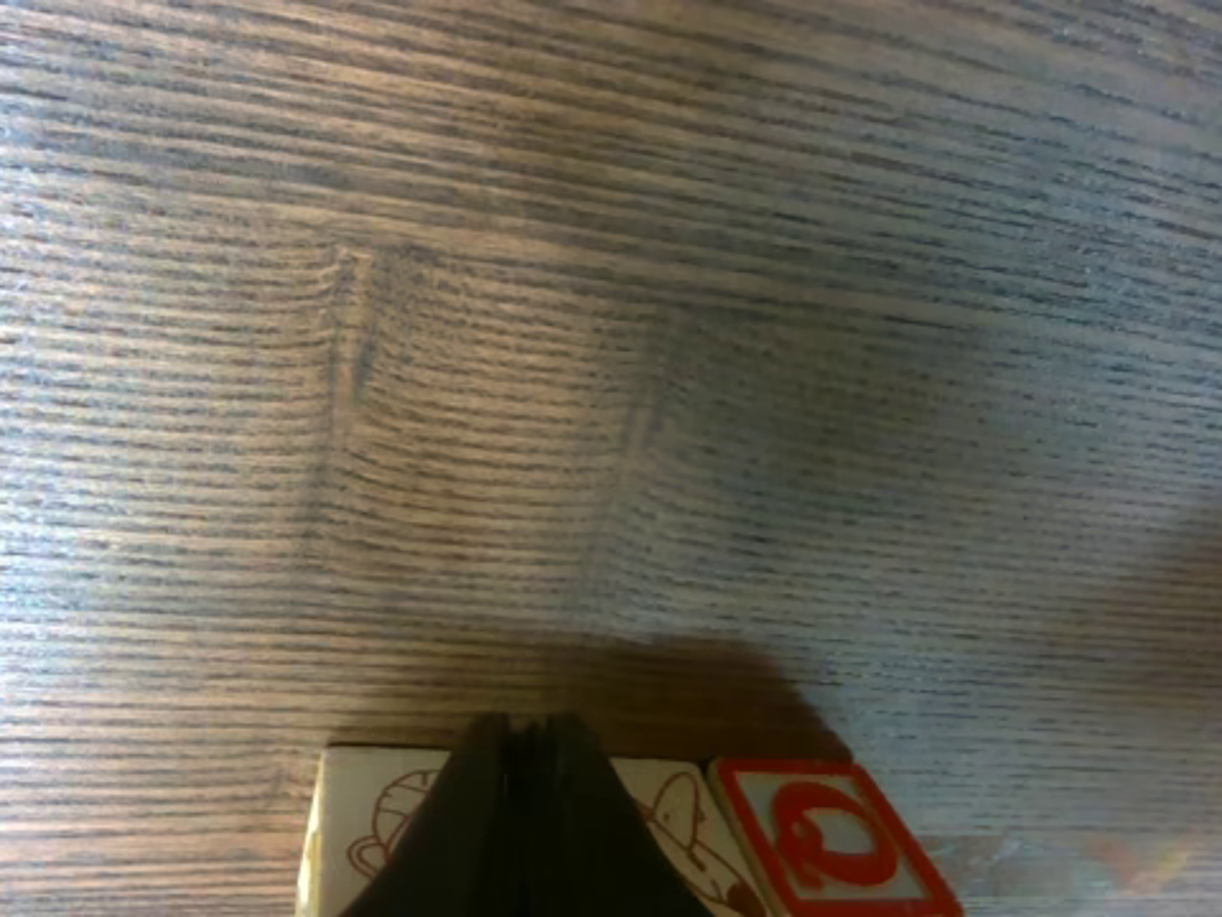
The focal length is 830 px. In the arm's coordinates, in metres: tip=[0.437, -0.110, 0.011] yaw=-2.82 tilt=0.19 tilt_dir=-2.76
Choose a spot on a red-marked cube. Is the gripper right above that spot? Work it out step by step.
Red-marked cube: pixel (828, 841)
Spot straight below the gripper: (500, 634)
Error right in the image ≈ 0.048 m
Error up in the image ≈ -0.034 m
Image right, in the arm's axes = (cos(yaw), sin(yaw)) = (cos(-2.82), sin(-2.82)) = (-0.949, -0.316)
Image up, in the arm's axes = (-sin(yaw), cos(yaw)) = (0.316, -0.949)
Move = error right × image right + error up × image up = 0.048 × (-0.949, -0.316) + (-0.034) × (0.316, -0.949) = (-0.056, 0.017) m
New position = tip + move = (0.437, -0.110) + (-0.056, 0.017) = (0.381, -0.093) m
Length of the move = √((-0.056)² + 0.017²) = 0.059 m
Lined up (within 0.02 m)? 0.059 ≥ 0.02, so no
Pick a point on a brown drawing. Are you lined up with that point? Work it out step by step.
Brown drawing: pixel (378, 813)
Spot straight below the gripper: (500, 634)
Error right in the image ≈ -0.018 m
Error up in the image ≈ -0.018 m
Image right, in the arm's axes = (cos(yaw), sin(yaw)) = (cos(-2.82), sin(-2.82)) = (-0.949, -0.316)
Image up, in the arm's axes = (-sin(yaw), cos(yaw)) = (0.316, -0.949)
Move = error right × image right + error up × image up = -0.018 × (-0.949, -0.316) + (-0.018) × (0.316, -0.949) = (0.011, 0.023) m
New position = tip + move = (0.437, -0.110) + (0.011, 0.023) = (0.448, -0.087) m
Length of the move = √(0.011² + 0.023²) = 0.025 m
Lined up (within 0.02 m)? 0.025 ≥ 0.02, so no
